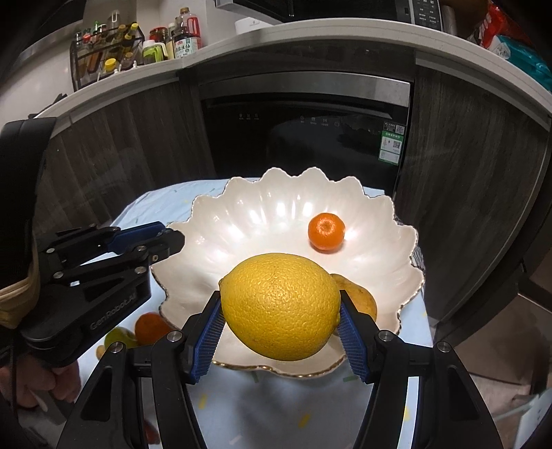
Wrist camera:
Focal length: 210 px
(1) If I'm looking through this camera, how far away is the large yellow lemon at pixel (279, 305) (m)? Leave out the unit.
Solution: 0.081
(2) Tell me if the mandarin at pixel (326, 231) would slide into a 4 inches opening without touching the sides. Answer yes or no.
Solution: yes
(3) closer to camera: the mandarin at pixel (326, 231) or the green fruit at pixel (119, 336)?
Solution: green fruit
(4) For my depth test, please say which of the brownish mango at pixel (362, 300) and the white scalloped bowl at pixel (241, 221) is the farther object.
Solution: white scalloped bowl
